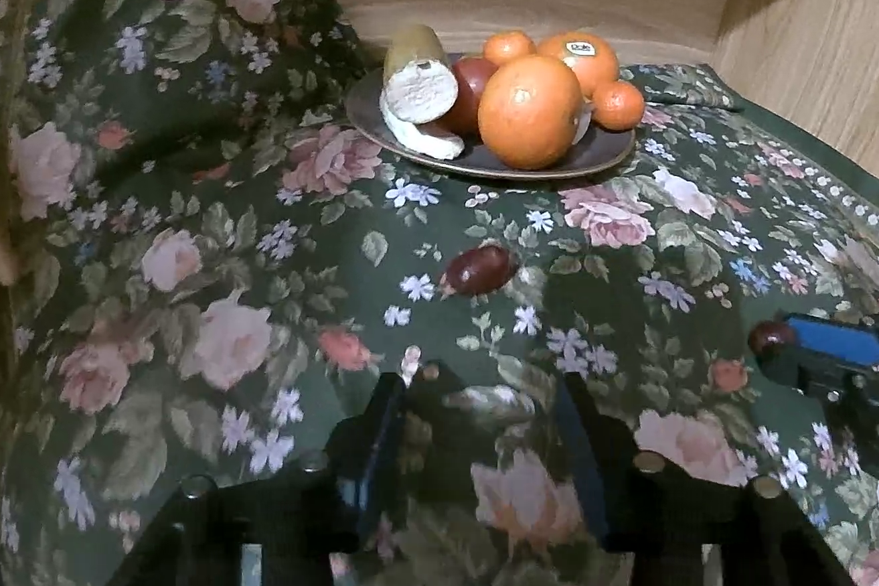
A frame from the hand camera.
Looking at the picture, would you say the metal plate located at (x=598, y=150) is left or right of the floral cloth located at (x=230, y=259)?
right
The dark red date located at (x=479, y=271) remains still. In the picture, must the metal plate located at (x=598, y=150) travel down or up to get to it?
down
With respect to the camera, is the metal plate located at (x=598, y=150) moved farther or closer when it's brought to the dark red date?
closer
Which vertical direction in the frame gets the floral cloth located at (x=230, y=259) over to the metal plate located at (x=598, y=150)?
up
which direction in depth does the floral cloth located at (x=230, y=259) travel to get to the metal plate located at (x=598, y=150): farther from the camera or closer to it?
farther
